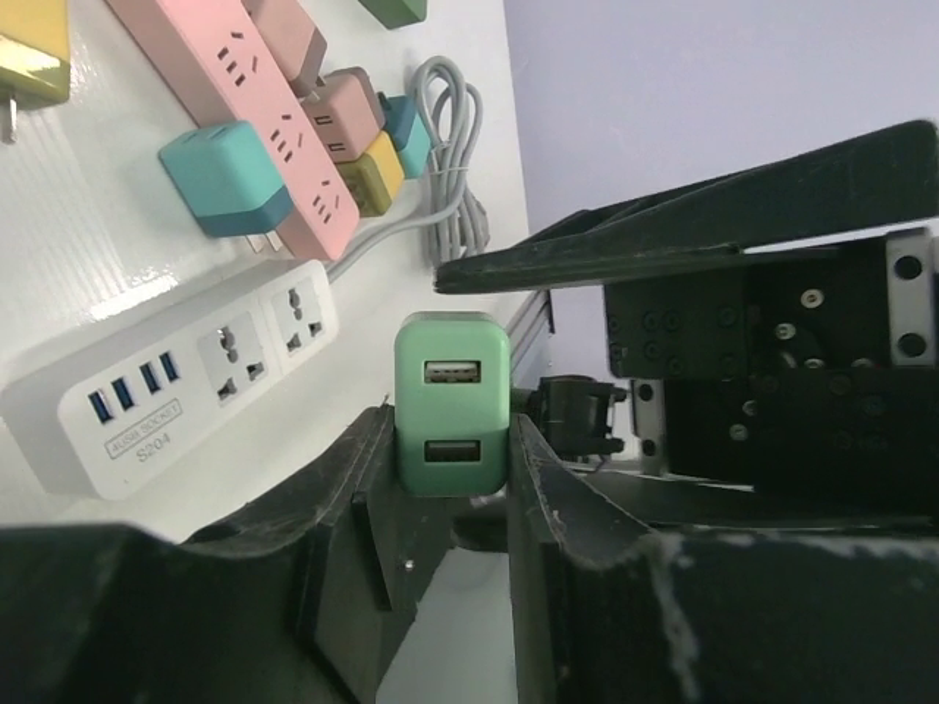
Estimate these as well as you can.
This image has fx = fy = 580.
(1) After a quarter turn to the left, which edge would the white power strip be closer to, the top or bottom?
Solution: bottom
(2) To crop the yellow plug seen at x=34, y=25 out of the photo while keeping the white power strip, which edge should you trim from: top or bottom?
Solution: top
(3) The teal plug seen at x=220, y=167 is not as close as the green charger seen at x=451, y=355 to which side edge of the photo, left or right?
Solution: right
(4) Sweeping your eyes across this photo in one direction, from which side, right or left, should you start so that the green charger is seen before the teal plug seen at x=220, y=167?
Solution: right
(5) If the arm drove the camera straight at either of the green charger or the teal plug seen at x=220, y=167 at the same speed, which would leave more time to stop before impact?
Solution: the teal plug
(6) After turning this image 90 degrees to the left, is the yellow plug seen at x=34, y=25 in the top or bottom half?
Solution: bottom
